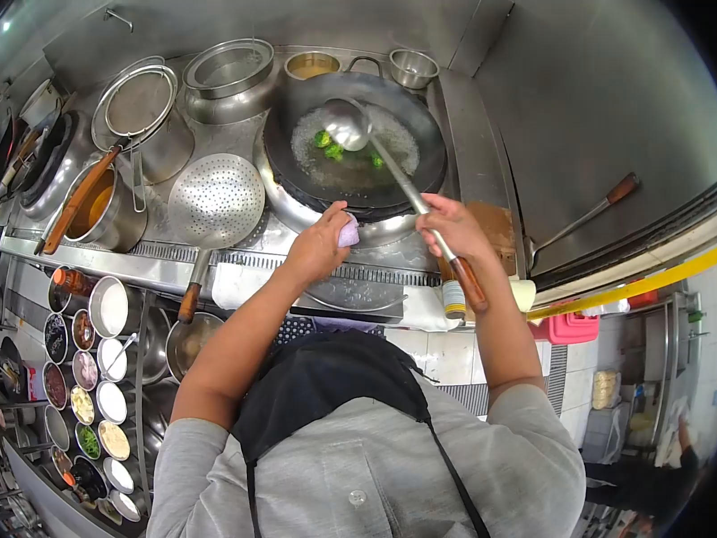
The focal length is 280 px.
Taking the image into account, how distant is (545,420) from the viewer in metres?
0.22

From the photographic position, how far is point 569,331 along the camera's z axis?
0.94 metres

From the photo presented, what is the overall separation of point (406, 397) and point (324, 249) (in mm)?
262

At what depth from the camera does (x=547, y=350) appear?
1516mm

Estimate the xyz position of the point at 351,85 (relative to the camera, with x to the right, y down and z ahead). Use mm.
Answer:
(-10, -519, 655)

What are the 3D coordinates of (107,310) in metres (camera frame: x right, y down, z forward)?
(-0.649, 0.109, 0.487)

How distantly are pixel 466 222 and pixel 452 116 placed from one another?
26.11 inches

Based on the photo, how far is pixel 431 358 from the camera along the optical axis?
1411 millimetres

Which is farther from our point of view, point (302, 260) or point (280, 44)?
point (280, 44)

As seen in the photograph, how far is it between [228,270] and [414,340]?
3.485 feet

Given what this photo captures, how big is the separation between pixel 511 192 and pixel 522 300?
0.34 m

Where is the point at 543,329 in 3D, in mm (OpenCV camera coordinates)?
(807, 258, 977)

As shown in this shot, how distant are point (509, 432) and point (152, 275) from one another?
76.1 centimetres

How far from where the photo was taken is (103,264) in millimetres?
536

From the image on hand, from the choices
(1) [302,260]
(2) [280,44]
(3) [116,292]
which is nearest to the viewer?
(1) [302,260]

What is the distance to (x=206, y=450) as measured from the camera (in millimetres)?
200

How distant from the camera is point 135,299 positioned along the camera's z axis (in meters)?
0.54

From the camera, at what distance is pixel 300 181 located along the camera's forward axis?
60.5 cm

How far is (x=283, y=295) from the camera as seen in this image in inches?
15.27

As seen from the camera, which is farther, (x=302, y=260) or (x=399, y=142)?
(x=399, y=142)

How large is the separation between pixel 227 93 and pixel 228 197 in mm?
380

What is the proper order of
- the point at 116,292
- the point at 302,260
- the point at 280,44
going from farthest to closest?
1. the point at 280,44
2. the point at 116,292
3. the point at 302,260
